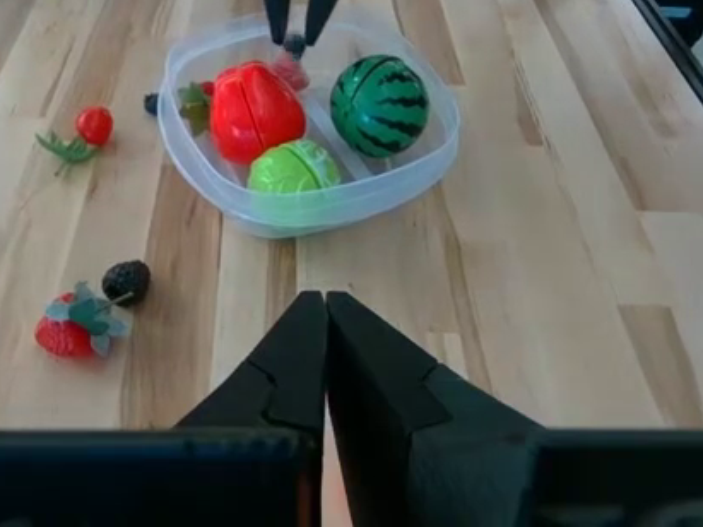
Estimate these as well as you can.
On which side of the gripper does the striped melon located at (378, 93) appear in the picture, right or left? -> right
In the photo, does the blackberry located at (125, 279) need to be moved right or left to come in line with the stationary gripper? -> right
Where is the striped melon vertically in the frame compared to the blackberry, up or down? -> up
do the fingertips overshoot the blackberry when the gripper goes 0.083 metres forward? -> no
